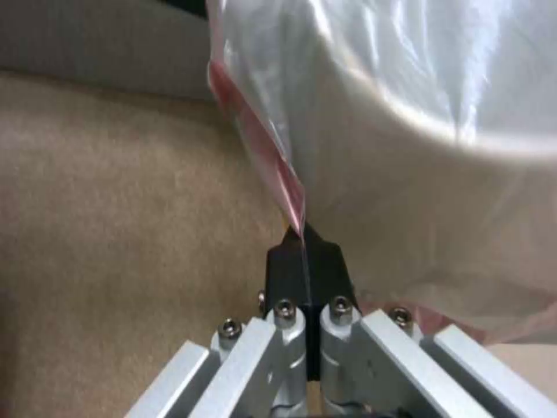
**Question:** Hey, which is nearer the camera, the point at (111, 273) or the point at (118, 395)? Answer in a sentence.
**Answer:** Checking the point at (111, 273) against the point at (118, 395), the one with less depth is the point at (118, 395).

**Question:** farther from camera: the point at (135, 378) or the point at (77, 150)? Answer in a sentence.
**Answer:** Of the point at (135, 378) and the point at (77, 150), the more distant from the viewpoint is the point at (77, 150).

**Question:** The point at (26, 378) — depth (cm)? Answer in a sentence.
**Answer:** Judging by eye, the point at (26, 378) is 36.8 cm from the camera.

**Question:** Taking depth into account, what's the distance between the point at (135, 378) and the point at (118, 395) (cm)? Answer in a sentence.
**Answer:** As the crow flies, the point at (135, 378) to the point at (118, 395) is 2.6 cm.

